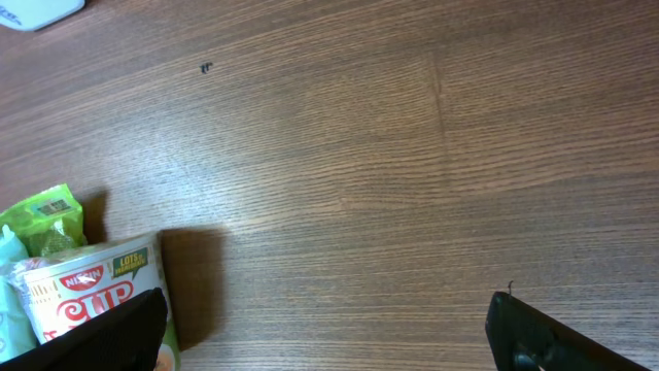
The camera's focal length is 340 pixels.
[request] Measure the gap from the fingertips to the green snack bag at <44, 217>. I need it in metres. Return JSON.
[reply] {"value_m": 0.305}
